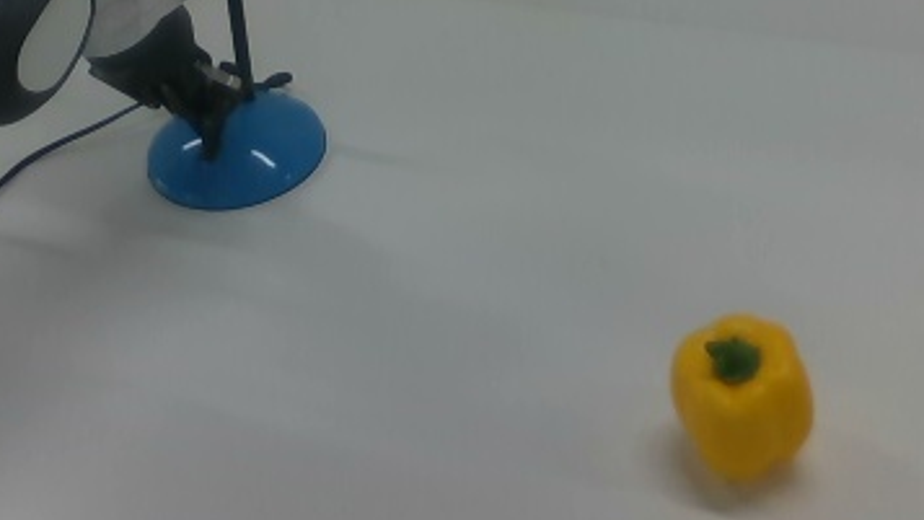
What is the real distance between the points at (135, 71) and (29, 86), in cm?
15.1
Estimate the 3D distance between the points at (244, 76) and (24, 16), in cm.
23.8
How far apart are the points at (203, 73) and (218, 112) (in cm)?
4.3
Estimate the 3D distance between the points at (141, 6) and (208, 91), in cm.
16.2
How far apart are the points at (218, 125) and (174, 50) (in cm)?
12.6
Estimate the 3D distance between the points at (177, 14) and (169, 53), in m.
0.03
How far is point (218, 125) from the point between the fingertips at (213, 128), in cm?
2.4
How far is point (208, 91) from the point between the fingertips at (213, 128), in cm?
5.3
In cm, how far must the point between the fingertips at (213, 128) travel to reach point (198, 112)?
5.7
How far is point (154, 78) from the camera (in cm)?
105.0
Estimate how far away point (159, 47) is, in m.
1.03
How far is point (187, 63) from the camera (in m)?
1.06
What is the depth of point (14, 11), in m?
0.87
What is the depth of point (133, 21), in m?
0.99
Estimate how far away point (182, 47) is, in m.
1.05
